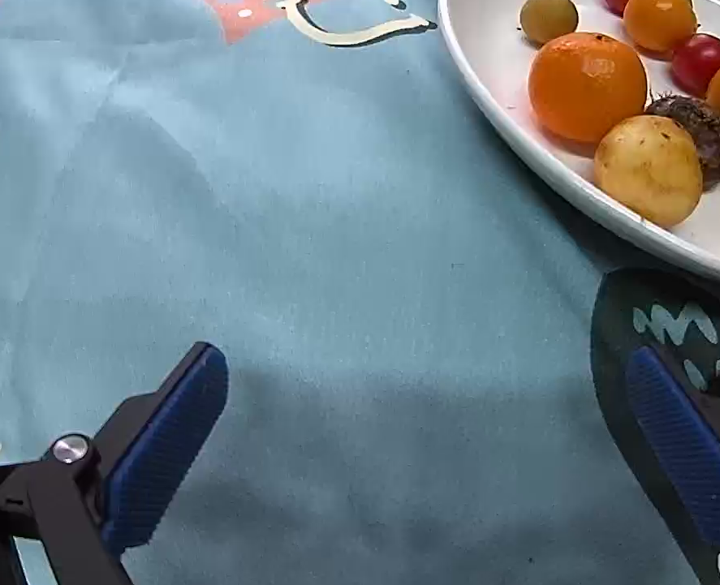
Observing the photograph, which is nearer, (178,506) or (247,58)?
(178,506)

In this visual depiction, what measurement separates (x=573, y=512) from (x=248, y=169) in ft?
0.51

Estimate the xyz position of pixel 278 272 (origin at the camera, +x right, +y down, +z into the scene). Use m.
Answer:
(-0.026, -0.006, 0.157)

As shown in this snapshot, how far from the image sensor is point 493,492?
0.416 feet

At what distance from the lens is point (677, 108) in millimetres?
154

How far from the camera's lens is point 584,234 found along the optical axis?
0.16 meters

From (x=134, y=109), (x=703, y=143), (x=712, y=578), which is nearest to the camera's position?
(x=712, y=578)

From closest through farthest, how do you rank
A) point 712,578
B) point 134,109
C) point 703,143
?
point 712,578 < point 703,143 < point 134,109

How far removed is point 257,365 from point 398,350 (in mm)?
42

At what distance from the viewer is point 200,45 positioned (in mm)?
208

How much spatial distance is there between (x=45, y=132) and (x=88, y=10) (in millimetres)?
95

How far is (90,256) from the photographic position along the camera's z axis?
160 millimetres

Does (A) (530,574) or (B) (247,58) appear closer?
(A) (530,574)

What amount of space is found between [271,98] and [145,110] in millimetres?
57

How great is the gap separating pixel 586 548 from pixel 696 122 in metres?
0.15

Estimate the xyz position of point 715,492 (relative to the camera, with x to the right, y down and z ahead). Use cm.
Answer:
(5.8, 3.8, 6.5)

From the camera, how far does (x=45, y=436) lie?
5.28 inches

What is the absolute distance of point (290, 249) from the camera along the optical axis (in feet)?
0.53

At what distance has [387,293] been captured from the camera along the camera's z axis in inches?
6.04

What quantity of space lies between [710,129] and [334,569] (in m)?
0.20

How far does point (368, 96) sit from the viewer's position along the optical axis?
0.625 feet

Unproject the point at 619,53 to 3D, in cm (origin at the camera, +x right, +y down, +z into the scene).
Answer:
(9.1, -8.2, 14.4)

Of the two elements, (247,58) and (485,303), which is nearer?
(485,303)
